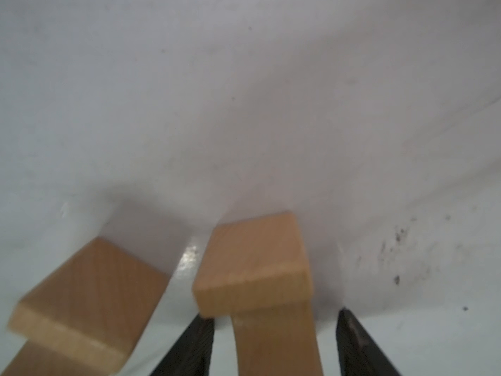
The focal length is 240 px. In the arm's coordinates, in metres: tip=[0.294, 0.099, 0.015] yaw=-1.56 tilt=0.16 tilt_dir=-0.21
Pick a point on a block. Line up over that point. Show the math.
Block: pixel (85, 312)
Where the gripper would land: (270, 314)
Gap right in the picture ≈ -0.050 m
Gap up in the picture ≈ 0.029 m
Picture right, in the arm's axes = (cos(yaw), sin(yaw)) = (cos(-1.56), sin(-1.56)) = (0.011, -1.000)
Picture up, in the arm's axes = (-sin(yaw), cos(yaw)) = (1.000, 0.011)
Move = gap right × picture right + gap up × picture up = -0.050 × (0.011, -1.000) + 0.029 × (1.000, 0.011) = (0.028, 0.050) m
New position = tip + move = (0.294, 0.099) + (0.028, 0.050) = (0.322, 0.149) m
Distance to move = √(0.028² + 0.050²) = 0.057 m
Lined up already (within 0.02 m)? 0.057 ≥ 0.02, so no
